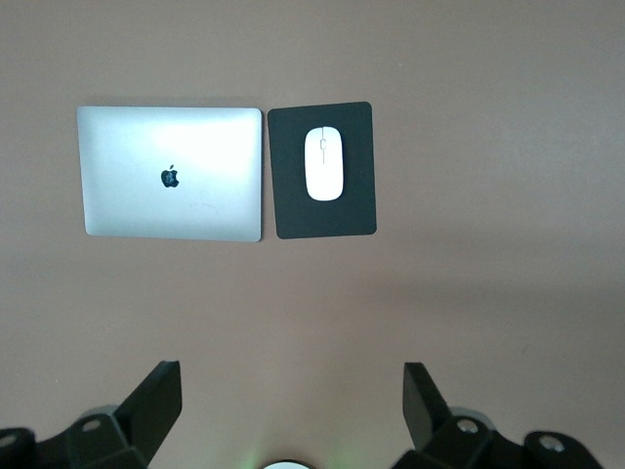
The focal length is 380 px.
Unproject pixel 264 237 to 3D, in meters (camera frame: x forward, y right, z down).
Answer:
(0.632, -0.086, -0.001)

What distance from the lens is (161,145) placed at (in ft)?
2.005

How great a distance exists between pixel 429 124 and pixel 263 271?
1.170ft

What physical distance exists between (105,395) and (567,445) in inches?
31.28

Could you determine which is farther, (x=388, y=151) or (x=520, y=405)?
(x=520, y=405)

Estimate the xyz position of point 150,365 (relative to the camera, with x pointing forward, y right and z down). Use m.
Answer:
(0.684, -0.299, 0.231)

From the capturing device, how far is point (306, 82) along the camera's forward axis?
58.8 cm

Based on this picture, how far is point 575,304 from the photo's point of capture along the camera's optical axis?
0.618 meters

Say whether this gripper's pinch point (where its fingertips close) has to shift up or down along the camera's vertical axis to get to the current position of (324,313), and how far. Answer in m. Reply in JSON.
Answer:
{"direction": "down", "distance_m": 0.065}

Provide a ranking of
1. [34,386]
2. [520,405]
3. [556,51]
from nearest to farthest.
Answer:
[556,51] < [520,405] < [34,386]

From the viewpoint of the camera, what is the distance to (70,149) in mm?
628

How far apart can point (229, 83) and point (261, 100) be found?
0.183 ft

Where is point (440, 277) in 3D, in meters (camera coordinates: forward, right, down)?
(0.625, 0.207, 0.065)

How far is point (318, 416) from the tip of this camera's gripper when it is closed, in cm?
57.7

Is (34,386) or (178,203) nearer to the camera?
(178,203)

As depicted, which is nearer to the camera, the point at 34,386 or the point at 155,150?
the point at 155,150

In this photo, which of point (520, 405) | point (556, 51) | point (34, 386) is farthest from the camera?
point (34, 386)

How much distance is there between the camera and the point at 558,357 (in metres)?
0.634

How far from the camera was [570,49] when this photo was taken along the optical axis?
1.824 ft

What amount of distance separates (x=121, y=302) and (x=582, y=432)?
0.838 metres

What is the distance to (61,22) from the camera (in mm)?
596

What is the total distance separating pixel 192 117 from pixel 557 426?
808 millimetres

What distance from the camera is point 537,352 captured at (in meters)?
0.635

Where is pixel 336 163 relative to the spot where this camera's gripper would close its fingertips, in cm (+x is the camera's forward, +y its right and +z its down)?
(42.6, 4.3, -17.9)

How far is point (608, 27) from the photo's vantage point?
1.800 ft

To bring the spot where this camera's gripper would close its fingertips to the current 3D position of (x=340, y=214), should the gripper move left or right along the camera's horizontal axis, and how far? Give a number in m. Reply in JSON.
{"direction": "right", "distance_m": 0.051}

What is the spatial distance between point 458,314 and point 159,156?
55.8cm
